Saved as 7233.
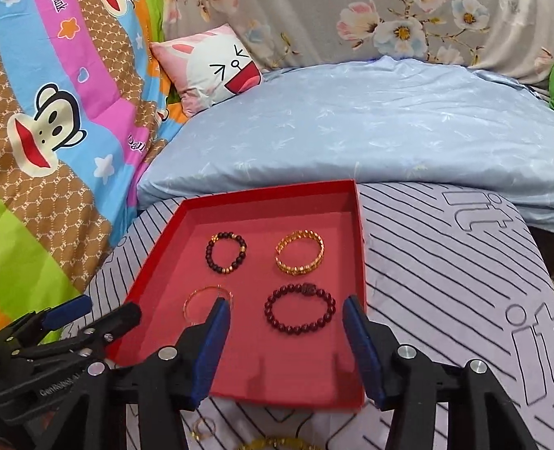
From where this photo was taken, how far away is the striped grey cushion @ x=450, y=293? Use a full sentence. Relative to the camera, the striped grey cushion @ x=450, y=293 sits at a depth of 19.7 cm.
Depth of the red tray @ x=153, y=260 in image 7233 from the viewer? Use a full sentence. From the lens, the red tray @ x=153, y=260 in image 7233 is about 28.4 cm away.
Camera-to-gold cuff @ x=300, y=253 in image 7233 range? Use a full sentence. From the lens, the gold cuff @ x=300, y=253 in image 7233 is about 28.7 cm away.
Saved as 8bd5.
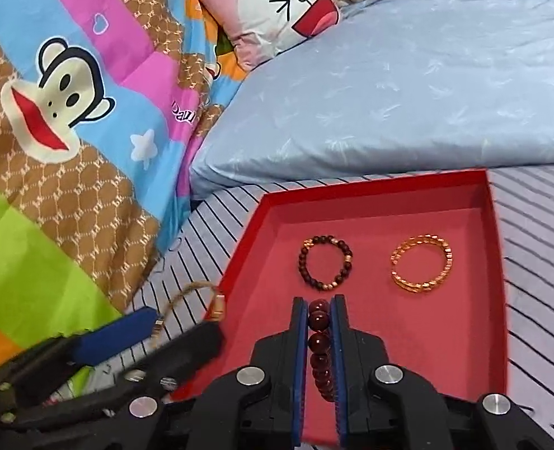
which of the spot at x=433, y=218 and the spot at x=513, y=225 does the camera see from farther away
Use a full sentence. Between the spot at x=433, y=218 and the spot at x=513, y=225, the greater distance from the camera belongs to the spot at x=433, y=218.
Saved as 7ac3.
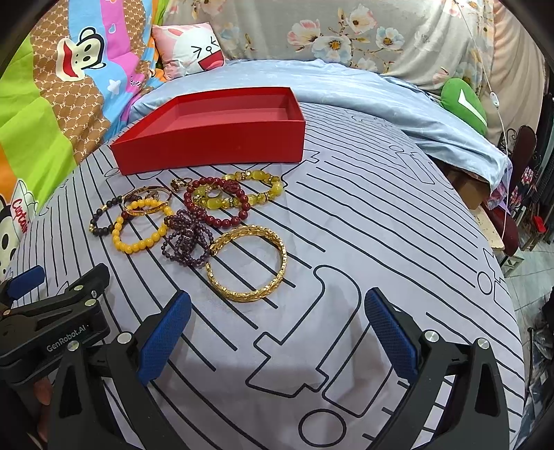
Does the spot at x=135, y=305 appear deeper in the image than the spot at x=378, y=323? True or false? true
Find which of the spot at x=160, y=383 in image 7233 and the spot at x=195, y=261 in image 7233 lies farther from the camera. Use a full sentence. Of the spot at x=160, y=383 in image 7233 and the spot at x=195, y=261 in image 7233, the one farther from the camera is the spot at x=195, y=261 in image 7233.
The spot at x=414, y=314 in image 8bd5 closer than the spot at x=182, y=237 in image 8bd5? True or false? true
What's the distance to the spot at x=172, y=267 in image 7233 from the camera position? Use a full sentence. In camera coordinates, the spot at x=172, y=267 in image 7233 has a depth of 31.5 cm.
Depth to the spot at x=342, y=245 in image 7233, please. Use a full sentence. The distance between the lens and the spot at x=342, y=245 in image 7233 is 28.0 cm.
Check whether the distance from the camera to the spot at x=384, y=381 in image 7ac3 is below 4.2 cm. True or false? false
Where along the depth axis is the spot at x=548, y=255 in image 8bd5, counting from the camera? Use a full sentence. In camera coordinates, the spot at x=548, y=255 in image 8bd5 has a depth of 22.8 cm.
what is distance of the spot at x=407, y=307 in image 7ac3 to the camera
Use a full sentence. The spot at x=407, y=307 in image 7ac3 appears at a camera distance of 12.3 cm.
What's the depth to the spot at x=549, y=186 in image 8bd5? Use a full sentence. In camera coordinates, the spot at x=549, y=186 in image 8bd5 has a depth of 27.1 cm.
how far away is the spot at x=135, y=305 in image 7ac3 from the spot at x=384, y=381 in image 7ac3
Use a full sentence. The spot at x=384, y=381 in image 7ac3 and the spot at x=135, y=305 in image 7ac3 sit about 17.1 cm from each other.
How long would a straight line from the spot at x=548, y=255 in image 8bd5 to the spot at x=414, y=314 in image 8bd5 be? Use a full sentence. The real-world distance between the spot at x=548, y=255 in image 8bd5 and the spot at x=414, y=314 in image 8bd5 is approximately 13.2 cm.
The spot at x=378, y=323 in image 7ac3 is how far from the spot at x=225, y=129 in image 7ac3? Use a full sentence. The spot at x=225, y=129 in image 7ac3 and the spot at x=378, y=323 in image 7ac3 are 21.0 cm apart.
